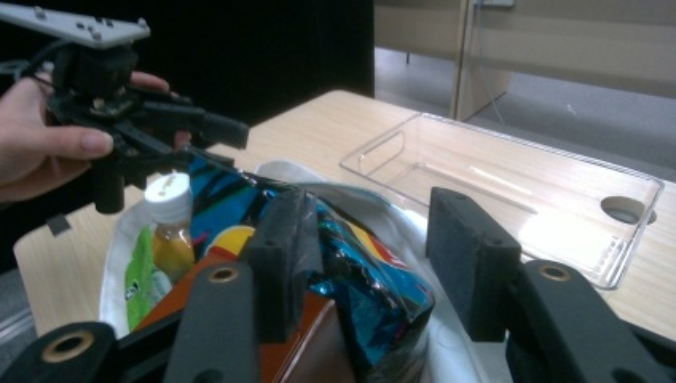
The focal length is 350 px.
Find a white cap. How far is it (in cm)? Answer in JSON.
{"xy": [168, 192], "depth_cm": 20.3}
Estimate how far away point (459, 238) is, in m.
0.082
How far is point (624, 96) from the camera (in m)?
1.943
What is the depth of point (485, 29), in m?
1.510
